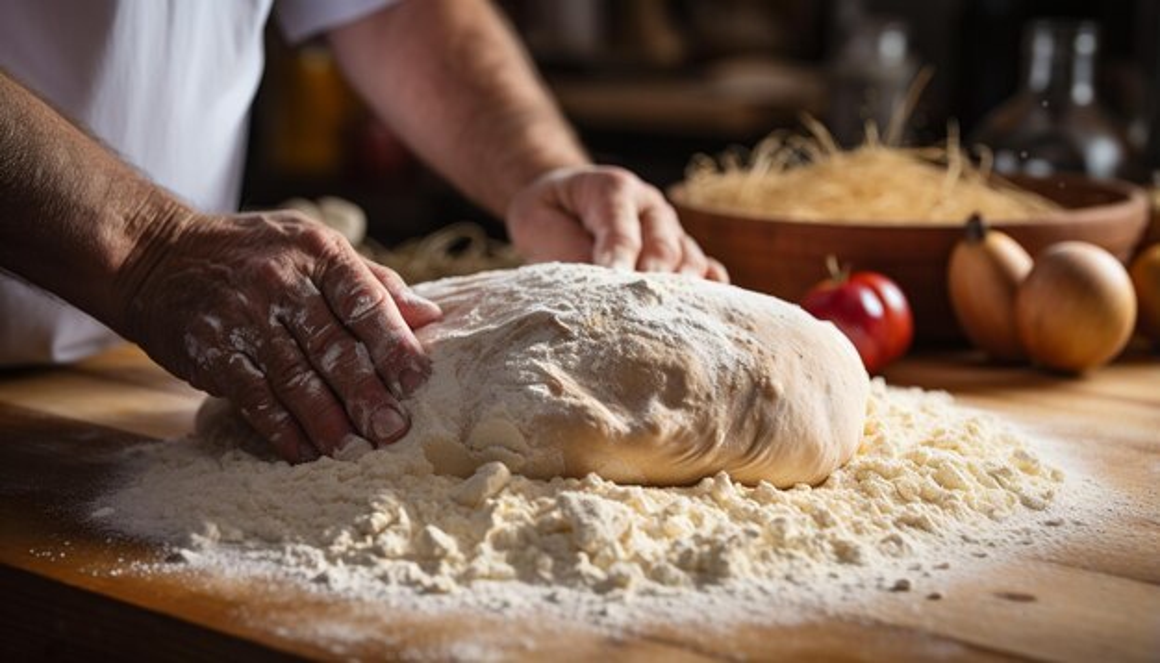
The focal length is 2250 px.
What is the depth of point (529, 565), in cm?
113.6
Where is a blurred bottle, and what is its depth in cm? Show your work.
Pixel: (1059, 110)
Edges: (1047, 21), (1066, 171)
Apparent size = √((1066 − 1047)² + (171 − 21)²) = 151 px
True size ≈ 12.5 cm
Depth = focal length × true size ÷ apparent size = 2250 × 12.5 ÷ 151 = 186.3 cm
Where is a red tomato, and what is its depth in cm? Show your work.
Pixel: (864, 313)
Edges: (821, 282), (907, 349)
Apparent size = √((907 − 821)² + (349 − 282)²) = 109 px
True size ≈ 7.2 cm
Depth = focal length × true size ÷ apparent size = 2250 × 7.2 ÷ 109 = 148.6 cm
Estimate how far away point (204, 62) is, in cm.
153.3
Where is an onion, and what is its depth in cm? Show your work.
Pixel: (988, 289)
Edges: (979, 217), (997, 358)
Apparent size = √((997 − 979)² + (358 − 217)²) = 142 px
True size ≈ 9.5 cm
Depth = focal length × true size ÷ apparent size = 2250 × 9.5 ÷ 142 = 150.5 cm
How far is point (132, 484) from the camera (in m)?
1.256
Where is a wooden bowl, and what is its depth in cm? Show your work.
Pixel: (907, 243)
Edges: (710, 254), (1144, 225)
Apparent size = √((1144 − 710)² + (254 − 225)²) = 435 px
True size ≈ 30.4 cm
Depth = focal length × true size ÷ apparent size = 2250 × 30.4 ÷ 435 = 157.2 cm
